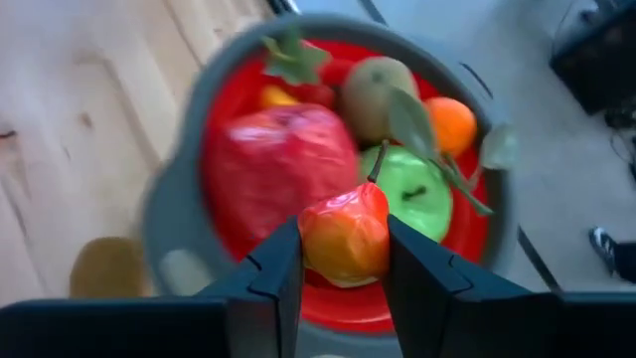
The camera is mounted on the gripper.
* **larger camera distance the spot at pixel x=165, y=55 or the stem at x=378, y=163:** the spot at pixel x=165, y=55
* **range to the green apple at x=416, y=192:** 0.189 meters
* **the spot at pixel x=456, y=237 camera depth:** 0.204 meters
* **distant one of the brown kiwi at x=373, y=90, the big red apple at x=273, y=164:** the brown kiwi
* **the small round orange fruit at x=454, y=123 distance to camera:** 0.204 meters
